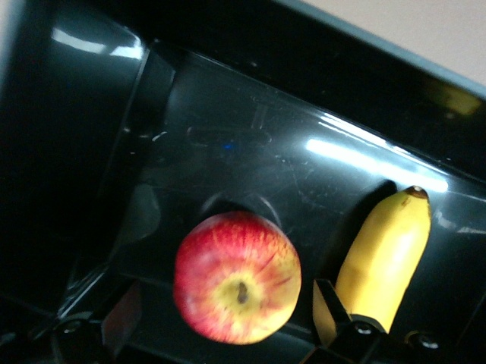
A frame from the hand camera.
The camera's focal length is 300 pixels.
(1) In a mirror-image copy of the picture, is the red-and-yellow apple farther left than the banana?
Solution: no
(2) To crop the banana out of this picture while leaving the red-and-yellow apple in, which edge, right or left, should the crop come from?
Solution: right
